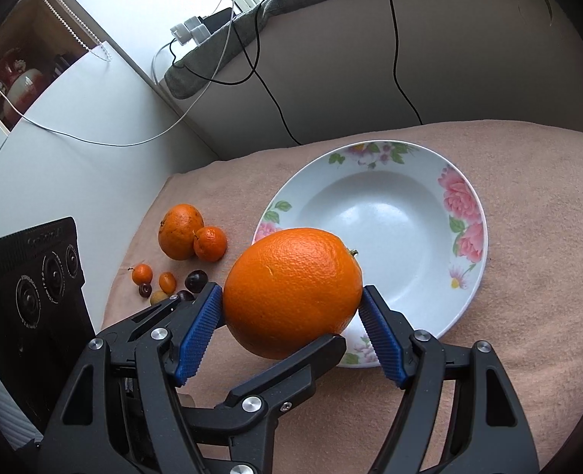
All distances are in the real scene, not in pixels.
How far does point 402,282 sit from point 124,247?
0.493m

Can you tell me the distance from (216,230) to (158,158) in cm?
34.4

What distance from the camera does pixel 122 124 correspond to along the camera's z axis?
0.362 metres

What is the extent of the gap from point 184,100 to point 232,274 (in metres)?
0.509

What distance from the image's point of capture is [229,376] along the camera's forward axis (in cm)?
17.6

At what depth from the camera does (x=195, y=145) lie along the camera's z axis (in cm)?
53.6

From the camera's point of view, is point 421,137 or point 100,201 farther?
point 100,201

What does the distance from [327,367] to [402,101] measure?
1.243ft

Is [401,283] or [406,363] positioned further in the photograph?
[401,283]

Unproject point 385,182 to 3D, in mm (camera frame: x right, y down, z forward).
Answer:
(79, -46, 182)

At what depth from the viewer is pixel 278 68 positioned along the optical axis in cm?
31.3

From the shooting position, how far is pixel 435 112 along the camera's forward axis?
0.948 ft

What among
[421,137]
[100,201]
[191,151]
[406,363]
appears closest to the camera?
[406,363]

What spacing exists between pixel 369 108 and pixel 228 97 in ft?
0.893

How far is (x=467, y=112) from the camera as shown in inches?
10.23

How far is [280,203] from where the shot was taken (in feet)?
0.696

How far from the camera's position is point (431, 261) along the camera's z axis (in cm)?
13.9

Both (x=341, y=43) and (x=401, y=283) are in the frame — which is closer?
(x=401, y=283)

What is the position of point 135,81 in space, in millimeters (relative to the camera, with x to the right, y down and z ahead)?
(-362, -355, 359)

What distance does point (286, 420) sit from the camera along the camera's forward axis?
5.27 inches

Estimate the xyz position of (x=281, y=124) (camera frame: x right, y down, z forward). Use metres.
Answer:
(-0.020, -0.221, 0.423)

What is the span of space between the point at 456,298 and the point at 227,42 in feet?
1.434

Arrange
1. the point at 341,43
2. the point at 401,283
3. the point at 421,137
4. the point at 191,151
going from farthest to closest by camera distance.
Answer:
the point at 191,151 > the point at 341,43 > the point at 421,137 > the point at 401,283
